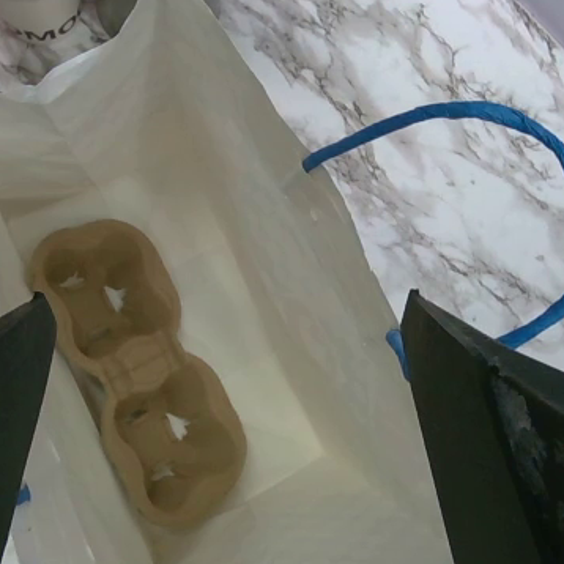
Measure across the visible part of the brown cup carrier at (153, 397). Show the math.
Physical size ≈ 22.0 cm
Edges: (71, 228), (210, 513)
Size in the image = √((210 − 71)² + (513 − 228)²) = 317 px
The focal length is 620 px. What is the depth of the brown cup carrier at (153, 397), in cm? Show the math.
Depth = focal length × physical size ÷ size in the image = 620 × 22.0 ÷ 317 = 43.0 cm
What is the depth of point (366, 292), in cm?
25.5
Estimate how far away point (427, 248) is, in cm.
53.2
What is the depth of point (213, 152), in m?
0.335
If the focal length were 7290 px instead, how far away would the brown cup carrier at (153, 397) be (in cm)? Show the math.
Depth = focal length × physical size ÷ size in the image = 7290 × 22.0 ÷ 317 = 505.9 cm
